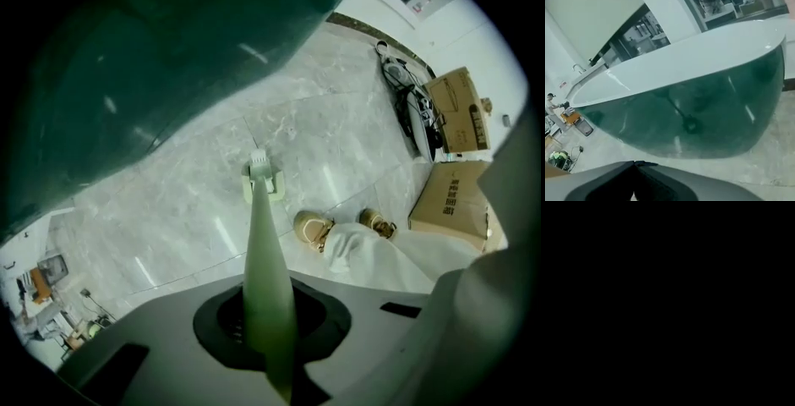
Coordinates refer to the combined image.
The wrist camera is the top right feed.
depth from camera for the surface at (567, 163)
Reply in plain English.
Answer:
The scene depth at the surface at (567, 163) is 91.3 cm.
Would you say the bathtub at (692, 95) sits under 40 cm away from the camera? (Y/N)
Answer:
Y
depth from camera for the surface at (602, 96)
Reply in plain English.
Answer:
In this image, the depth of the surface at (602, 96) is roughly 86.5 cm.
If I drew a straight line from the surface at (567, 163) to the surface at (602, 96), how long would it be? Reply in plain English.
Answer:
A string stretched from the surface at (567, 163) to the surface at (602, 96) would measure 111.0 cm.
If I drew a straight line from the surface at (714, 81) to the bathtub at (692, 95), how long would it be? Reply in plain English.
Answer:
Taking depth into account, the surface at (714, 81) and the bathtub at (692, 95) are 6.4 cm apart.
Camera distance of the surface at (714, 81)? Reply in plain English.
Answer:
The distance from the camera to the surface at (714, 81) comes out to 26.0 cm.
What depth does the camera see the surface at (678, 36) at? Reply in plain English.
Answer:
From the viewpoint of this photo, the surface at (678, 36) is 76.0 cm away.
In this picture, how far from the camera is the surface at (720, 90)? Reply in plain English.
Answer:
The distance from the camera to the surface at (720, 90) is 27.3 cm.
